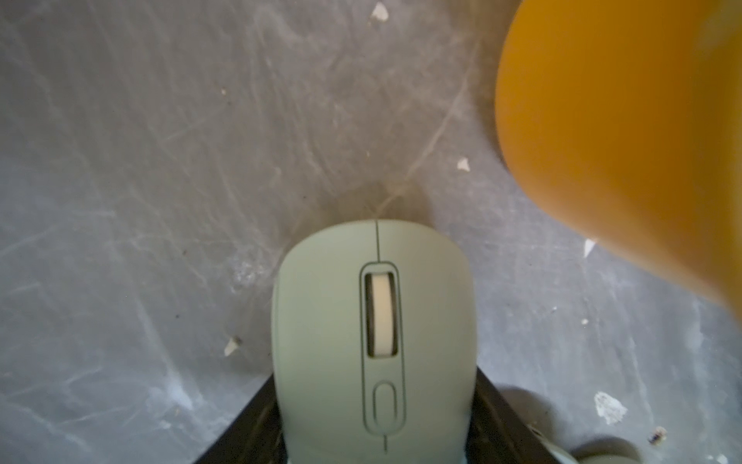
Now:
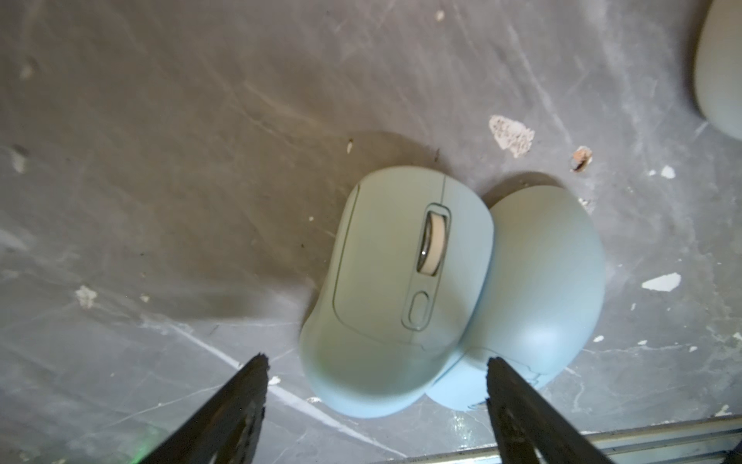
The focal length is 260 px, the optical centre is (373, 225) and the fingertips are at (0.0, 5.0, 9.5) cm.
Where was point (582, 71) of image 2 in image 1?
[674, 376]
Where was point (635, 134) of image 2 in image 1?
[703, 427]
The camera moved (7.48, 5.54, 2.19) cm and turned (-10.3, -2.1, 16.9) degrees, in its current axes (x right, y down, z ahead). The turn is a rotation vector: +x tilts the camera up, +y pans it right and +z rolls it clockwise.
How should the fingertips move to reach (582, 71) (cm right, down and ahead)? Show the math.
Match in image 1: (674, 376)
Lens distortion: small, but non-square pixels can throw off triangulation
Depth ≈ 9.9 cm
Right of the camera ≈ 8.0 cm
Down from the camera ≈ -5.5 cm
From the fingertips = (right, down, depth) - fingertips = (8.0, -5.5, 9.9) - (0.0, 5.0, 9.5) = (8.0, -10.5, 0.4) cm
Between the fingers? no
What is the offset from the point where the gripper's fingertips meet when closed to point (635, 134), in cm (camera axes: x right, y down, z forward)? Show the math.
Match in image 1: (703, 427)
Lens distortion: small, but non-square pixels can throw off triangulation
Depth ≈ 11.3 cm
Right of the camera ≈ 11.5 cm
Down from the camera ≈ -3.7 cm
From the fingertips = (right, down, depth) - fingertips = (11.5, -3.7, 11.3) - (0.0, 5.0, 9.5) = (11.5, -8.7, 1.8) cm
Between the fingers? no
